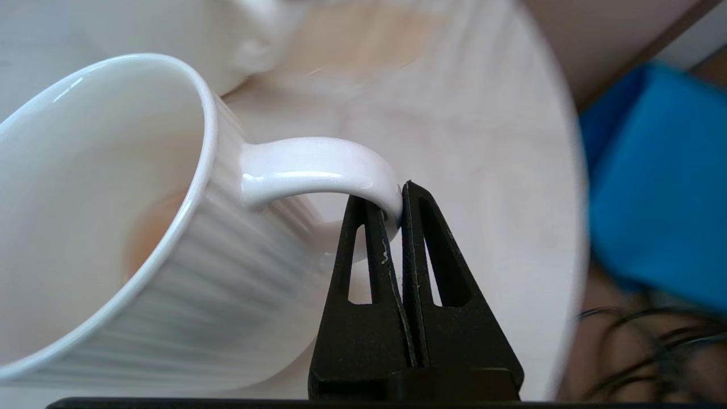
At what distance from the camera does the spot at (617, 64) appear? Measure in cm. The camera is 51 centimeters from the spot at (617, 64).
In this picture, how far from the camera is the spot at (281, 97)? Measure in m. Approximately 0.23 meters.
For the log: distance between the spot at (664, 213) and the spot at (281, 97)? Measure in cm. Best guess: 44 centimeters.
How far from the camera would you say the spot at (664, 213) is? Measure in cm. About 42 centimeters.
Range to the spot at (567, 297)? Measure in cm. About 18 centimeters from the camera.
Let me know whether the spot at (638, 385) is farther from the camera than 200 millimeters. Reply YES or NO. YES
